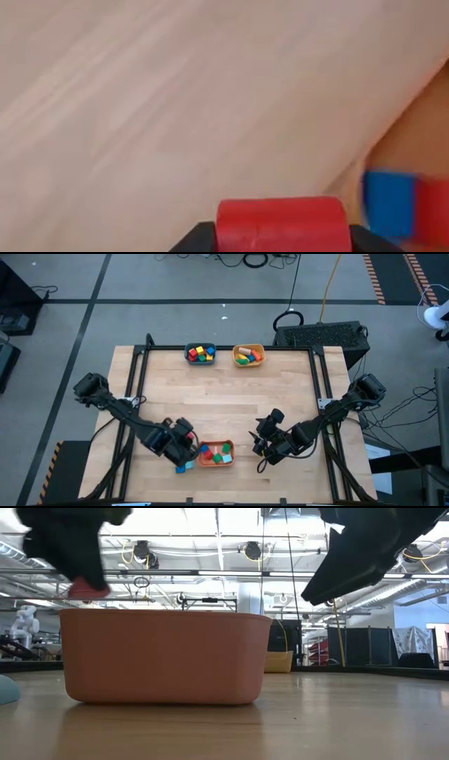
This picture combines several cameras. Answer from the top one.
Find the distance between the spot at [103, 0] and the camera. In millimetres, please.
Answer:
229 millimetres
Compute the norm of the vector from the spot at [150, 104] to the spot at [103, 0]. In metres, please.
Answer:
0.060 metres
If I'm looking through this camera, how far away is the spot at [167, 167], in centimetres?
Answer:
21.3 centimetres
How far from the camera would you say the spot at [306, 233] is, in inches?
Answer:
3.7 inches
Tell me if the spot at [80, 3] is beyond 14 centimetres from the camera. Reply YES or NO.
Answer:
YES
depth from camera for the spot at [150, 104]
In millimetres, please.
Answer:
219 millimetres
